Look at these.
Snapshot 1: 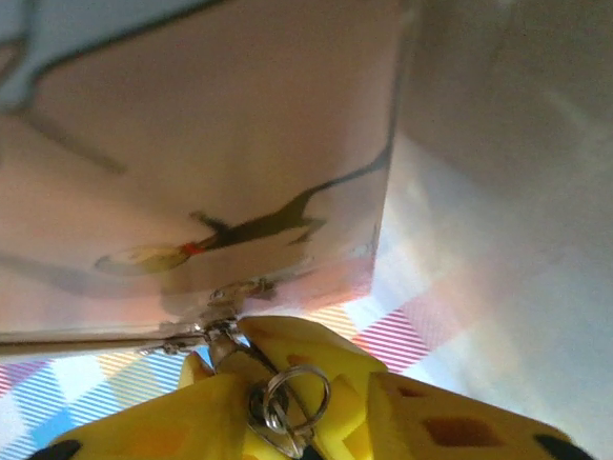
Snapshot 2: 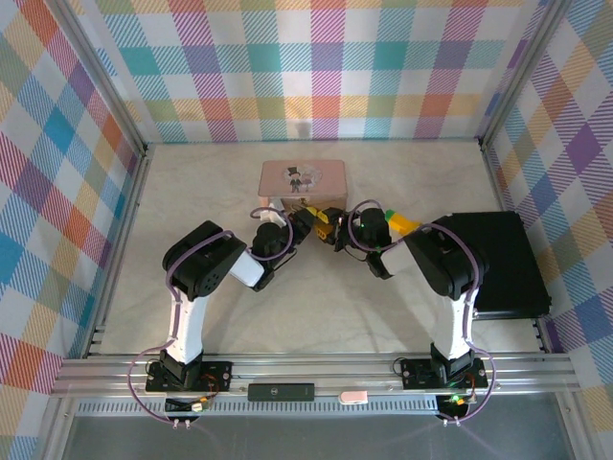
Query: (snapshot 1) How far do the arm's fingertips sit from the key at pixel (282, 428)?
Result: 0.011 meters.
